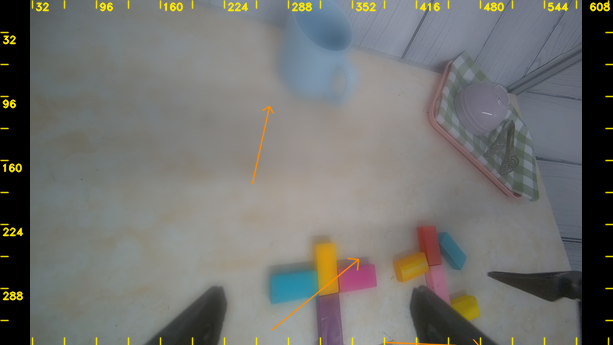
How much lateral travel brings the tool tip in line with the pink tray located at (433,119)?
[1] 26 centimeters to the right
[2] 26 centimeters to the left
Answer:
[1]
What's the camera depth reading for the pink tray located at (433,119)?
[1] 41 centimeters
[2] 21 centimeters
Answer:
[1]
